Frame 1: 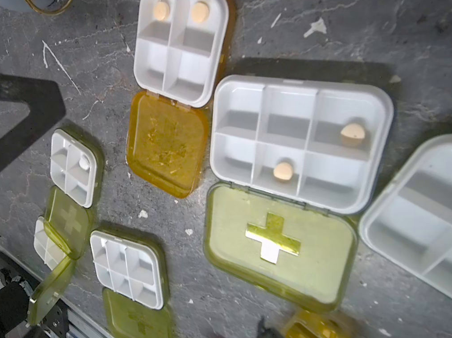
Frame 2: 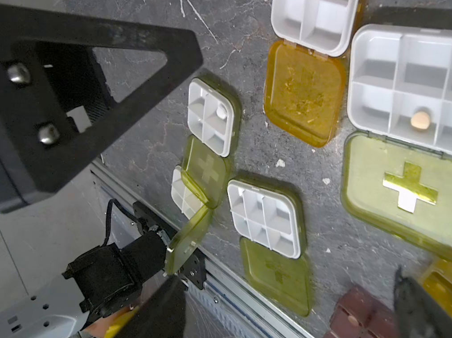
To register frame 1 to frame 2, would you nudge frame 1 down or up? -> up
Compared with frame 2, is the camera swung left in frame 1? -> no
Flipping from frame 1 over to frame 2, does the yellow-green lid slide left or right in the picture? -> right
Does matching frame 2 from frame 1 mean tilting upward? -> no
